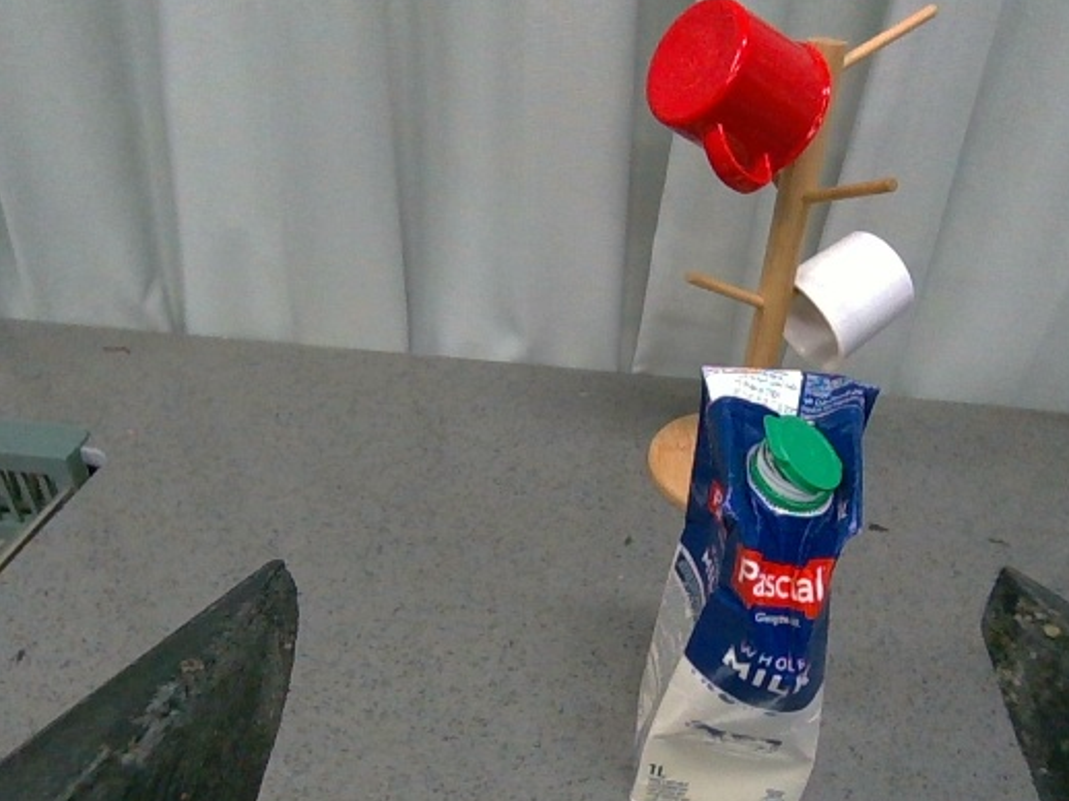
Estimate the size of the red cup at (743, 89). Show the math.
Real size ≈ 9.2 cm
Edge pixels: (675, 23), (804, 148)
Apparent size = √((804 − 675)² + (148 − 23)²) = 180 px
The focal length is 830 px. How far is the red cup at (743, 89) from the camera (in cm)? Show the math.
Depth = focal length × real size ÷ apparent size = 830 × 9.2 ÷ 180 = 42.4 cm
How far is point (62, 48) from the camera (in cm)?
61.7
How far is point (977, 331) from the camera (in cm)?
67.7
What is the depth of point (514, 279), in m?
0.689
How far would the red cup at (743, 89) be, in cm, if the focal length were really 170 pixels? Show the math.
Depth = focal length × real size ÷ apparent size = 170 × 9.2 ÷ 180 = 8.7 cm
